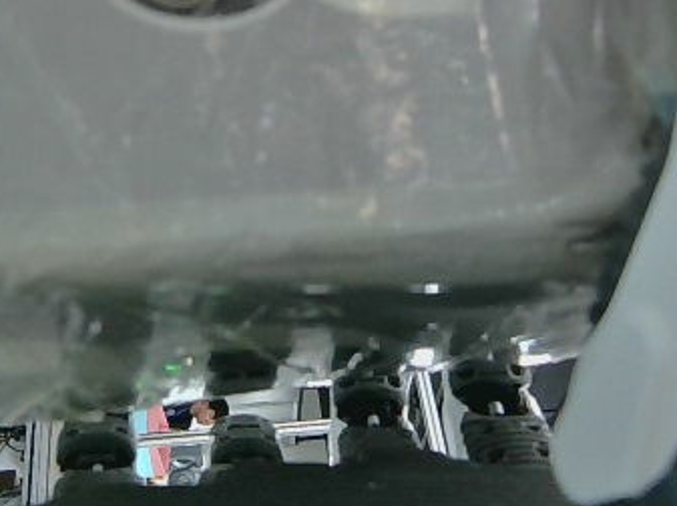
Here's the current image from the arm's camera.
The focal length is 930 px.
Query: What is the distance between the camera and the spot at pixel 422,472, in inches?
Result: 4.6 in.
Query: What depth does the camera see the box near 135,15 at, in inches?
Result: 4.4 in.
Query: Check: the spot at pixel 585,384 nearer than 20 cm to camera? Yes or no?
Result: Yes.
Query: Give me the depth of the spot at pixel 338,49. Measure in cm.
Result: 11.0 cm.
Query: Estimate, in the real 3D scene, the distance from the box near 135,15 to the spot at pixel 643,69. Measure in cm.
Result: 6.0 cm.
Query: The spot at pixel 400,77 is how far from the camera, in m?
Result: 0.109 m.
